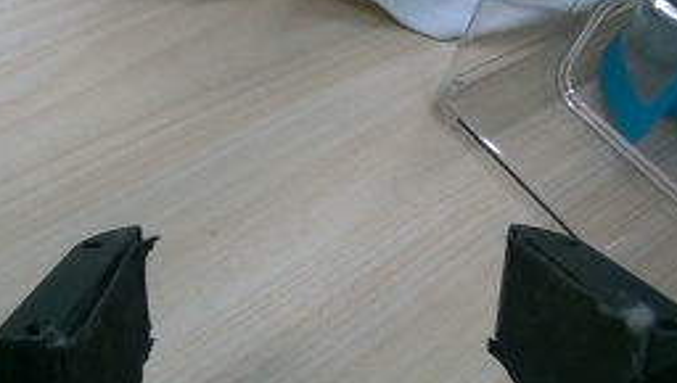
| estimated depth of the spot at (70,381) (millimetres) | 63 |
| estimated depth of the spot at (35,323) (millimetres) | 65 |
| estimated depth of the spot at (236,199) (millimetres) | 164 |
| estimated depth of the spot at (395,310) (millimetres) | 154 |
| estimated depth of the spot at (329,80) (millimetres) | 199 |
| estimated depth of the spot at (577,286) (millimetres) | 76 |
